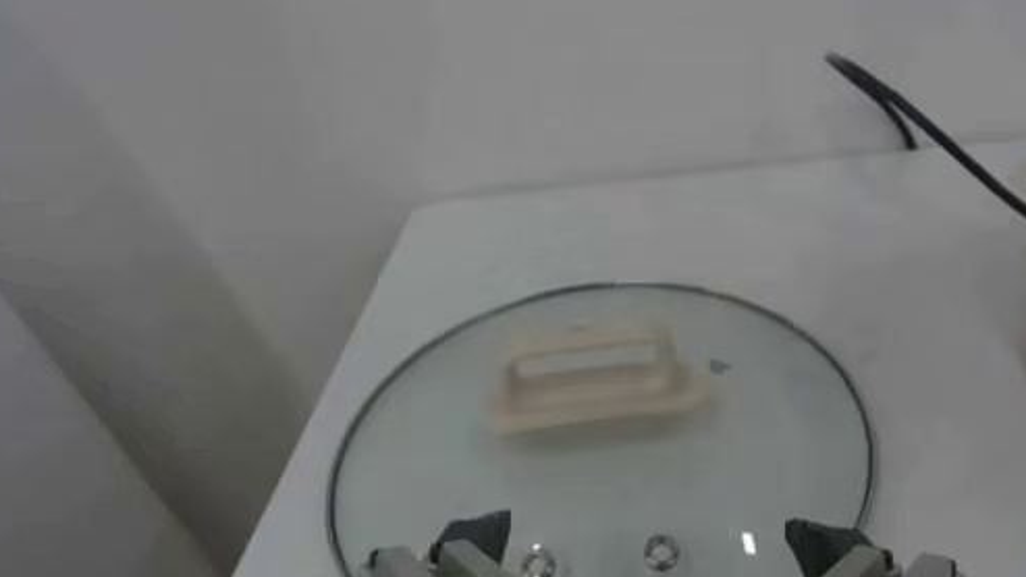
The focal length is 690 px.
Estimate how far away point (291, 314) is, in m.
0.682
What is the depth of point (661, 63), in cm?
55.3
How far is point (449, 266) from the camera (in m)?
0.524
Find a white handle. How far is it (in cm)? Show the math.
Position in the image: (595, 380)
Endpoints: (497, 387), (688, 363)
Apparent size = sqrt((688 - 497)^2 + (387 - 363)^2) = 193 px
Physical size: about 9.5 cm
Distance from the camera = focal length * physical size / apparent size = 690 * 9.5 / 193 = 34.0 cm
